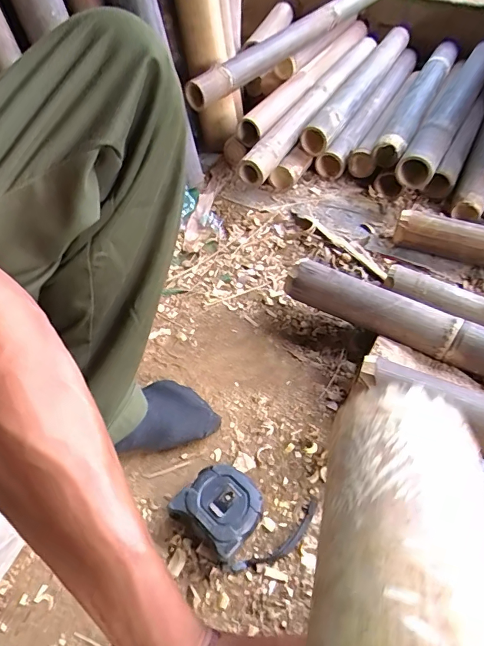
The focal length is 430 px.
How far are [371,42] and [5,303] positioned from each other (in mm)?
1116

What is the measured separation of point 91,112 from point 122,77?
33 mm

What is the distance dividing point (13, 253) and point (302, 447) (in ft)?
1.27

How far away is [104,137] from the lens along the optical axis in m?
0.29

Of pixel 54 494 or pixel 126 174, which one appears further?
pixel 126 174

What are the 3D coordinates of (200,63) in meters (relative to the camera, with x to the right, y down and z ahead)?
(-0.082, -0.510, 0.840)

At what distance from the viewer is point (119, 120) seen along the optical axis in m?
0.30

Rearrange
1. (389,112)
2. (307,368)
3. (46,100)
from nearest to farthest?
1. (46,100)
2. (307,368)
3. (389,112)

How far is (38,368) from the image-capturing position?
0.24m

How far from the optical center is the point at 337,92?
955 mm

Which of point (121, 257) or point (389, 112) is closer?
point (121, 257)

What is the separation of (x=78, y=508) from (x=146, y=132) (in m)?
0.27

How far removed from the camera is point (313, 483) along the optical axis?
0.51m

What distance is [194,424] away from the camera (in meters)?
0.52

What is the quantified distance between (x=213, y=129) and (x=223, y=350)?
0.55 meters

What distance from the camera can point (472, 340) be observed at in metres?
0.56

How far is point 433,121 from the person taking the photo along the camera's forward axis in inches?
33.65

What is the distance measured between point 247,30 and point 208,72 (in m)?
0.47

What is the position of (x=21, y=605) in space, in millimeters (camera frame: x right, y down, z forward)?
(-217, 278, 420)

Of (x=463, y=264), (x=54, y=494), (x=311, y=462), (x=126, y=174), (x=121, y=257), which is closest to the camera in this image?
(x=54, y=494)

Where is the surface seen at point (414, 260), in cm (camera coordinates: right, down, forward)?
(30.6, -11.2, 75.9)

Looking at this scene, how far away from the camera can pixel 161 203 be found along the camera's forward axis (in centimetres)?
39.6

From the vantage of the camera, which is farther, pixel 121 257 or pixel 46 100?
pixel 121 257
